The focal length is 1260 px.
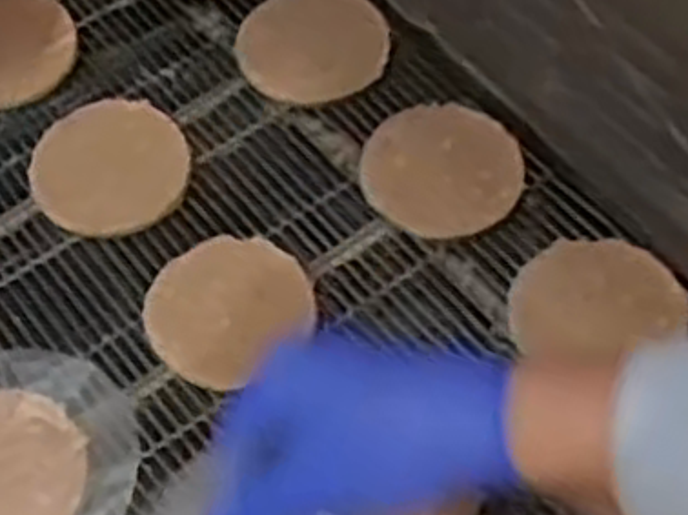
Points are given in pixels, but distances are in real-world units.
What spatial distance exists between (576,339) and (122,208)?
24.8 cm

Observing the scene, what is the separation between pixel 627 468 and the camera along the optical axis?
0.404 meters

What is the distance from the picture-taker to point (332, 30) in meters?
0.737

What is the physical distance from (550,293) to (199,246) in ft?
0.593

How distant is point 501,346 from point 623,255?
0.076m

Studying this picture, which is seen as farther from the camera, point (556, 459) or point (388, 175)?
point (388, 175)

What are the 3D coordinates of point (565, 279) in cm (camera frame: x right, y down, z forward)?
(10.9, 1.1, 61.8)

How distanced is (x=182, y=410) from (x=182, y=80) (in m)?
0.214

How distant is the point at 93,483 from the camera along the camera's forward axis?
1.903ft

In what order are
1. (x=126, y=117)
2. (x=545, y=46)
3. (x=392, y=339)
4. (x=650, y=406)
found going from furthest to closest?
(x=126, y=117)
(x=392, y=339)
(x=545, y=46)
(x=650, y=406)

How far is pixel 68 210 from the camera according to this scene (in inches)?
26.71

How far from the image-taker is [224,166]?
0.695 metres

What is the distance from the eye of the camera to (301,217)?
67.3 cm

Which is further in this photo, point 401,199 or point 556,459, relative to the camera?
point 401,199

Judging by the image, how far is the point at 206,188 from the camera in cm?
68.3

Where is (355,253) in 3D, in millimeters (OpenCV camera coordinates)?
(6, -2, 654)

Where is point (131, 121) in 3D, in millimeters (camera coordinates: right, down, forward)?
(-116, -74, 700)

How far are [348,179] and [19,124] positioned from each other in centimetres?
18.8

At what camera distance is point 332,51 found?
0.728 metres

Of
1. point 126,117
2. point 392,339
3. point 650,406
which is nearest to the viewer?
point 650,406

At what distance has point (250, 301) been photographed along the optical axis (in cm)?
63.1

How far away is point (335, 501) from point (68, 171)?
29.6cm
